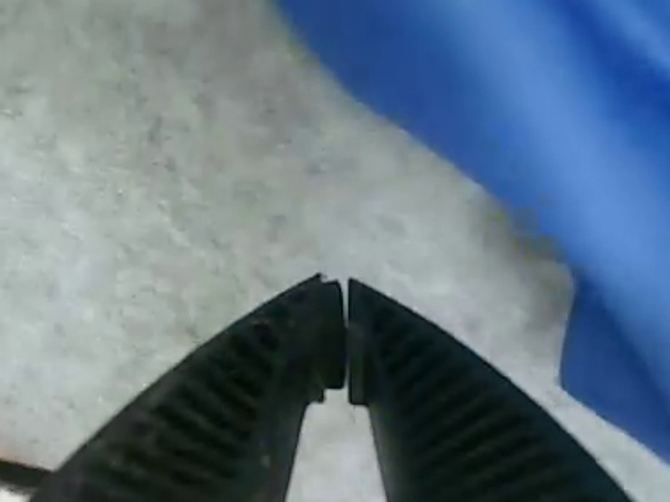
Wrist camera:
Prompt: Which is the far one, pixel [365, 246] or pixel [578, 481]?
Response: pixel [365, 246]

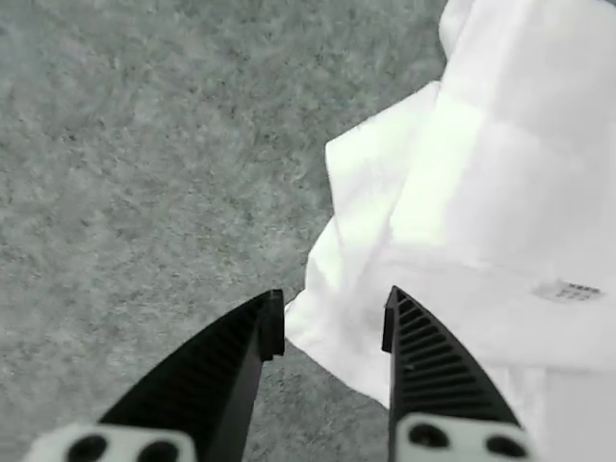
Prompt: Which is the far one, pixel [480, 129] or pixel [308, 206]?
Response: pixel [308, 206]

